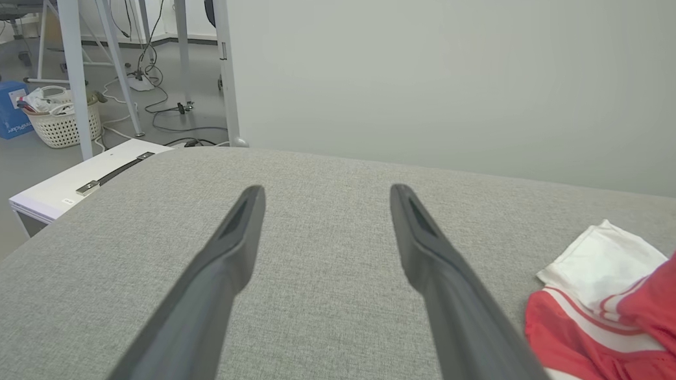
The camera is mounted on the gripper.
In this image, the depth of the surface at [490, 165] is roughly 643mm.
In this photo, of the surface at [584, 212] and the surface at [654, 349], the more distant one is the surface at [584, 212].
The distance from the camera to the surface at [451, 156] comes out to 649mm.
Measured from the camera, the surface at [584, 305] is 242mm away.
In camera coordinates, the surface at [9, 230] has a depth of 750mm.
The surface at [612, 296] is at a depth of 247mm.
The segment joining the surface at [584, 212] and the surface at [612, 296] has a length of 142mm.
